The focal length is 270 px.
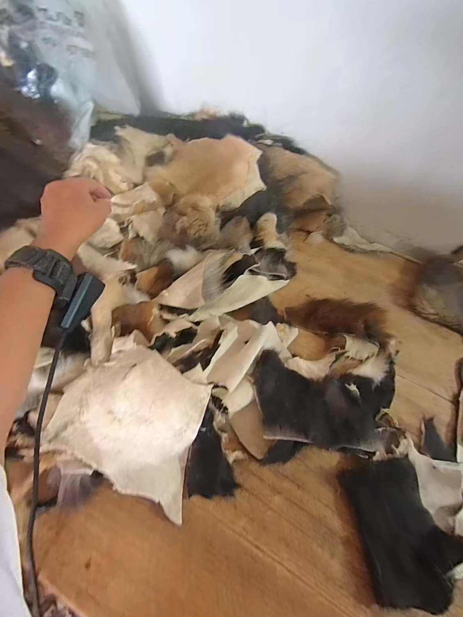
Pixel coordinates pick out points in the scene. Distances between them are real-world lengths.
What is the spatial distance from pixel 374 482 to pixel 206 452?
0.215 metres

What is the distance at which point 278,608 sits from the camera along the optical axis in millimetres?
286

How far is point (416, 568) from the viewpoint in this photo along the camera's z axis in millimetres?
299

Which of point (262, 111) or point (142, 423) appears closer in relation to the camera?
point (142, 423)

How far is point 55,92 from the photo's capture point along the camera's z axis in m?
0.439

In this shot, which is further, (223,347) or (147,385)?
(223,347)

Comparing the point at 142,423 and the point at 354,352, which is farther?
the point at 354,352

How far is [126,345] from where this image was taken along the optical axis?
355 mm

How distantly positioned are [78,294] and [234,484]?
29.5 cm

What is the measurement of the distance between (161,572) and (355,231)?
2.111 feet

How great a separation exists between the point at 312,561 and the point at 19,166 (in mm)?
661

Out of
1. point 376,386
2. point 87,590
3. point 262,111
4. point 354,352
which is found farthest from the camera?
point 262,111

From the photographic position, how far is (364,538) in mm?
318

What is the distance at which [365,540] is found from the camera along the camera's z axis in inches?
12.48

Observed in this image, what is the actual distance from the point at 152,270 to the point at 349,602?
485 mm

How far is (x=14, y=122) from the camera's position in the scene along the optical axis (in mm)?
419

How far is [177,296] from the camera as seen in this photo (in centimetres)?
41.8

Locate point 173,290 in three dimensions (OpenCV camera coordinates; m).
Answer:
(-0.090, -0.028, 0.422)

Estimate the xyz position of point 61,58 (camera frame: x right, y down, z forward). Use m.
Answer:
(-0.265, -0.389, 0.422)

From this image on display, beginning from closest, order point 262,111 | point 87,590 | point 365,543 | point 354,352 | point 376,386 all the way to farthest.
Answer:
point 87,590
point 365,543
point 376,386
point 354,352
point 262,111

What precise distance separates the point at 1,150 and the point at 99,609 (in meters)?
0.592

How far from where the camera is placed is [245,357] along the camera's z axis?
14.62 inches

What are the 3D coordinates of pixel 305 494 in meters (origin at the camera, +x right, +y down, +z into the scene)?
(0.093, 0.234, 0.340)
